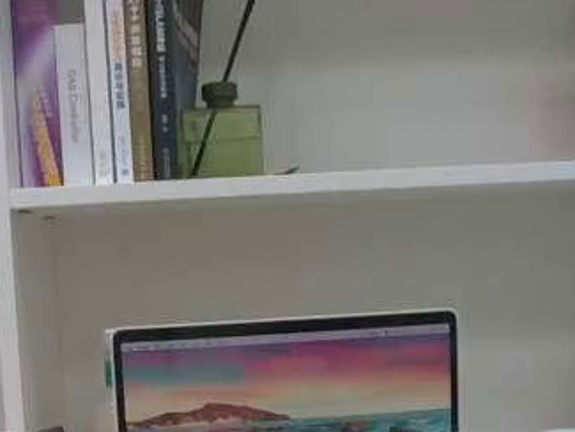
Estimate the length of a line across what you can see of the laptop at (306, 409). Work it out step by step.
Real span ~ 29.8 cm
Opposite edges: (117, 420), (456, 402)
Span in pixels = sqrt((456 - 117)**2 + (420 - 402)**2) = 339 px
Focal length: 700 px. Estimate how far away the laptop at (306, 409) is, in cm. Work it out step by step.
Depth = focal length * real span / span in pixels = 700 * 29.8 / 339 = 61.5 cm
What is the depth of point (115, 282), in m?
0.907
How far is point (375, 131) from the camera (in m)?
0.907
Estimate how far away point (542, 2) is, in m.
0.905
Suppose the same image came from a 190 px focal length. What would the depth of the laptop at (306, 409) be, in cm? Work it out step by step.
Depth = focal length * real span / span in pixels = 190 * 29.8 / 339 = 16.7 cm
